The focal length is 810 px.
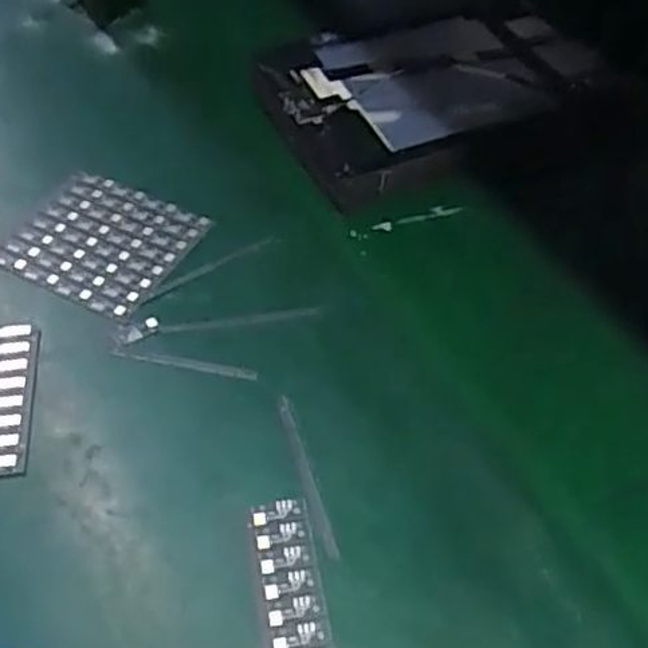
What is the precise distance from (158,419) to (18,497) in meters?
0.079

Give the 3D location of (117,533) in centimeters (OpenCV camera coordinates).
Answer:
(-9.9, 10.0, 38.6)

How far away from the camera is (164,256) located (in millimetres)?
492

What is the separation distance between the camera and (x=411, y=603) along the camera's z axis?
36.9cm

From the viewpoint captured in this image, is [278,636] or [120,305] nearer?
[278,636]

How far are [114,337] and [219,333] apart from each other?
0.059m

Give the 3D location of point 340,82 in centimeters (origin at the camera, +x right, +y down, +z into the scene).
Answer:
(1.1, -16.9, 57.6)

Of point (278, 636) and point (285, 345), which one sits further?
point (285, 345)

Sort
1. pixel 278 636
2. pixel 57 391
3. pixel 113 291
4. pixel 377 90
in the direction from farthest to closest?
pixel 377 90 > pixel 113 291 > pixel 57 391 > pixel 278 636

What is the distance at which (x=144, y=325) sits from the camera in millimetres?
460

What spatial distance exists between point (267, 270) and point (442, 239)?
12.3cm

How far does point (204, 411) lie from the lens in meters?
0.431

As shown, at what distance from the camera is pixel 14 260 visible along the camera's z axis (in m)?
0.496

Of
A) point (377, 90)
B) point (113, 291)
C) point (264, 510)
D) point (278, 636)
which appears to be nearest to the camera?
point (278, 636)

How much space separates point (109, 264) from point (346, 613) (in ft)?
0.818

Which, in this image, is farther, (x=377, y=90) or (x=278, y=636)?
(x=377, y=90)

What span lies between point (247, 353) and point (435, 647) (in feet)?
0.604

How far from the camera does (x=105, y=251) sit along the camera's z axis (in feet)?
1.618

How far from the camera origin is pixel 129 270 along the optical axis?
19.05 inches

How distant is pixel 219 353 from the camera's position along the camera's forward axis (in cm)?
45.2

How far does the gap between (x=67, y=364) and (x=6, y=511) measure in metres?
0.089

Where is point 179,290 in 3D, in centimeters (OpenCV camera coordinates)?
(-8.5, -2.0, 47.5)

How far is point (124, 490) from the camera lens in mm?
403
